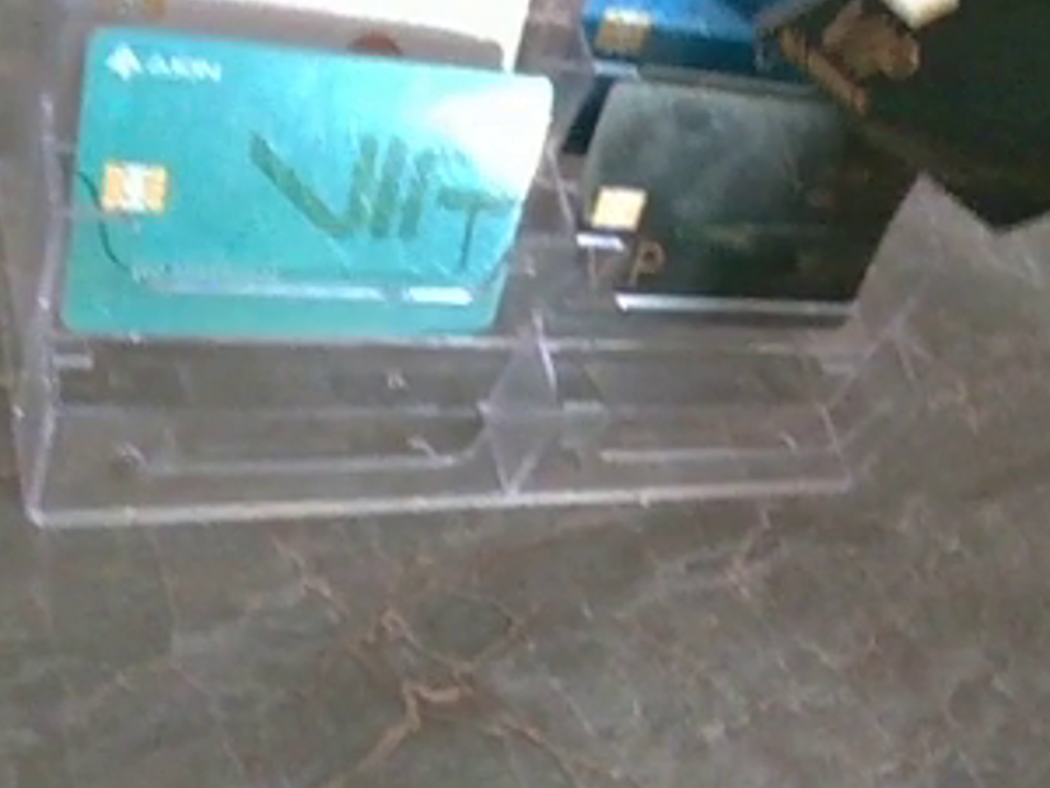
Could you tell me whether the teal card seen at (264, 187) would fit into a gap 110 mm wide?
Yes
Depth estimate for the teal card seen at (264, 187), please. Reply in plain English.
In this image, the depth of the teal card seen at (264, 187) is roughly 245 mm.
Let me know the length of the teal card seen at (264, 187). Reply in plain English.
At its longest, the teal card seen at (264, 187) measures roughly 85 mm.
